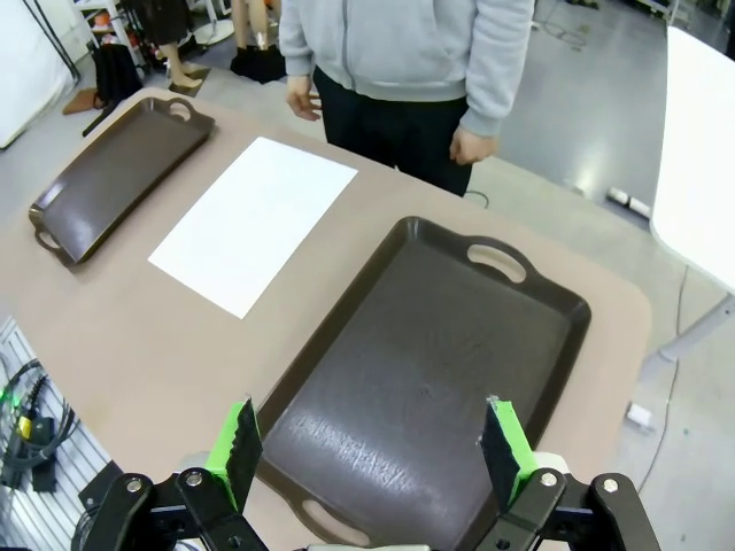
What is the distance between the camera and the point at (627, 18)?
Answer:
110.6 in
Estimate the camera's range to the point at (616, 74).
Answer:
90.6 in
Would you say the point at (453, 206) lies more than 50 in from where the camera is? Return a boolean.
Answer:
false
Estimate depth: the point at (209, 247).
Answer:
23.7 in
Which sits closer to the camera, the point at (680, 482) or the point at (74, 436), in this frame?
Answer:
the point at (74, 436)
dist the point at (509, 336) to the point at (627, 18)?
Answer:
163.8 in
